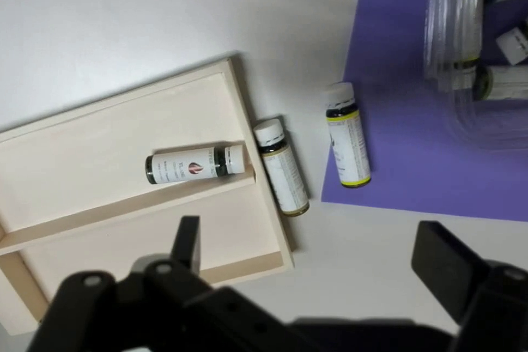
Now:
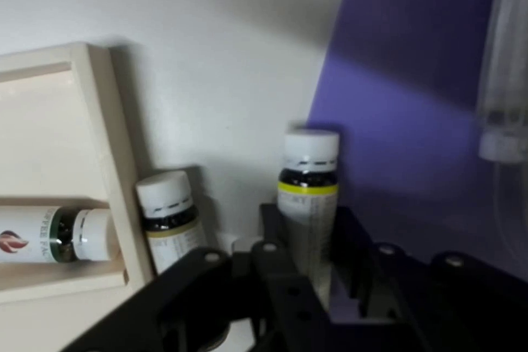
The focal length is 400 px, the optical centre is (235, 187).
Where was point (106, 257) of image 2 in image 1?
[243, 170]
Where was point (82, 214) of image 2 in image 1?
[227, 149]
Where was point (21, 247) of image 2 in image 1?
[200, 170]
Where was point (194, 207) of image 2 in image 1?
[285, 137]
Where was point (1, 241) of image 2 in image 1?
[190, 168]
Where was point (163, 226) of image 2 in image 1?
[270, 150]
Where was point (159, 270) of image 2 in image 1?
[270, 173]
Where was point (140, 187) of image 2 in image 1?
[257, 131]
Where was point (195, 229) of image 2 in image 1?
[288, 149]
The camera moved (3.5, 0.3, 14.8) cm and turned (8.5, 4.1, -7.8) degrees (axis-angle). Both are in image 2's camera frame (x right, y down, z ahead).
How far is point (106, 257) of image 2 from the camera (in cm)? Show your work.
In image 1: (243, 170)
Lens distortion: small
Corrected for the turn = (243, 170) rotated by (-8.5, -4.1, 7.8) degrees = (213, 229)
Disparity in x = 213 - 106 = 107 px
Pixels from centre = 213 - 235 = -22 px
Depth = (focal length × move right - pixels from centre × move ahead) / disparity = (400 × 3.5 - (-22) × 14.8) / 107 = (1400 - (-325.6)) / 107 = 1725.6 / 107 = 16.1 cm
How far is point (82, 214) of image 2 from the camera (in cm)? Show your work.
In image 1: (227, 149)
Lens distortion: small
Corrected for the turn = (227, 149) rotated by (-8.5, -4.1, 7.8) degrees = (200, 206)
Disparity in x = 200 - 82 = 118 px
Pixels from centre = 200 - 235 = -35 px
Depth = (focal length × move right - pixels from centre × move ahead) / disparity = (400 × 3.5 - (-35) × 14.8) / 118 = (1400 - (-518)) / 118 = 1918 / 118 = 16.3 cm
